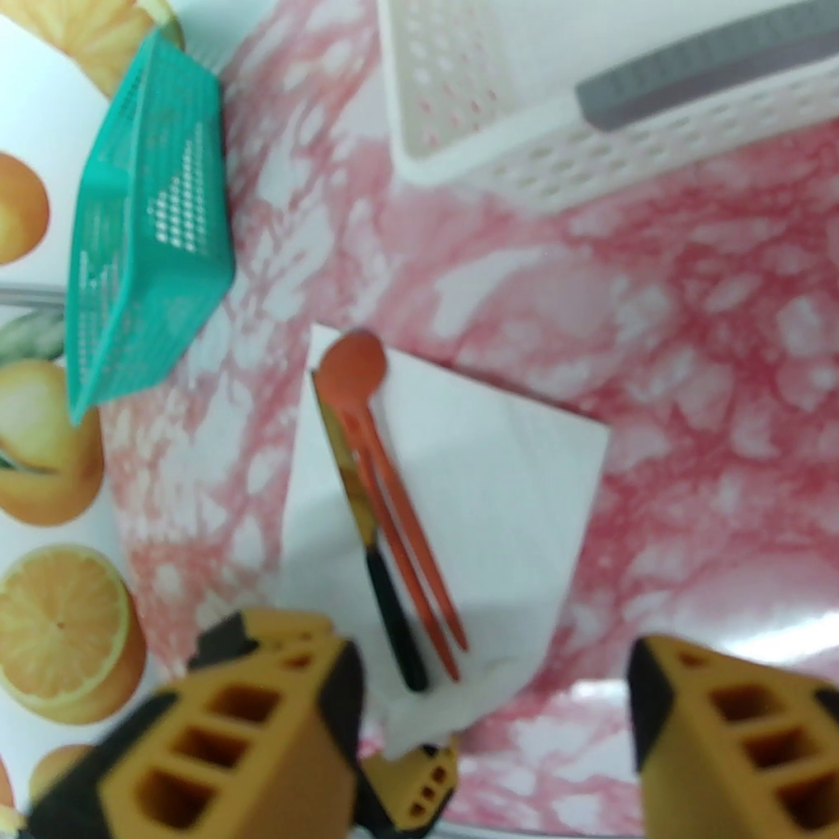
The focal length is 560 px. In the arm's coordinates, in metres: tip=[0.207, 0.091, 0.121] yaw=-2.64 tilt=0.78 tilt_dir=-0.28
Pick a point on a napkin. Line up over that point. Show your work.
Napkin: at (500, 473)
Where the gripper would land: (695, 538)
Gap right in the image ~ -0.086 m
Gap up in the image ~ 0.021 m
Image right, in the arm's axes = (cos(yaw), sin(yaw)) = (cos(-2.64), sin(-2.64)) = (-0.877, -0.481)
Image up, in the arm's axes = (-sin(yaw), cos(yaw)) = (0.481, -0.877)
Move = gap right * image right + gap up * image up = -0.086 * (-0.877, -0.481) + 0.021 * (0.481, -0.877) = (0.086, 0.023) m
New position = tip + move = (0.207, 0.091) + (0.086, 0.023) = (0.293, 0.114) m
Length of the move = sqrt(0.086**2 + 0.023**2) = 0.089 m
Already lined up (within 0.02 m)? 0.089 >= 0.02, so no
